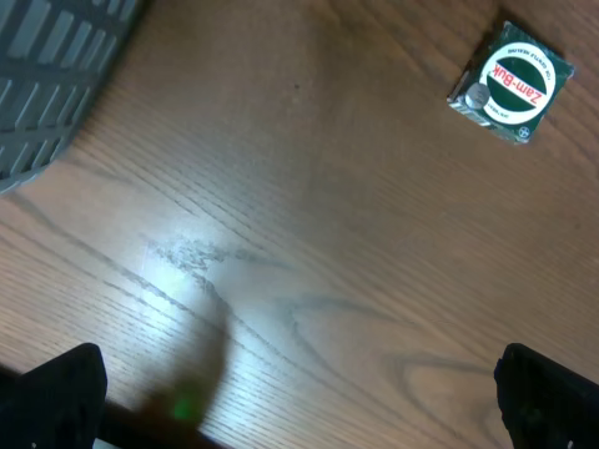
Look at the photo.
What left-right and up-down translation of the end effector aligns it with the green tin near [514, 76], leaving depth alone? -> Right by 15.5 centimetres; up by 4.1 centimetres.
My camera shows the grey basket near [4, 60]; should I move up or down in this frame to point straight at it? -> Up.
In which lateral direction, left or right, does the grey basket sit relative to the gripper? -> Left.
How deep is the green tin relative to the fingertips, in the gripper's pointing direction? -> 23.4 centimetres.
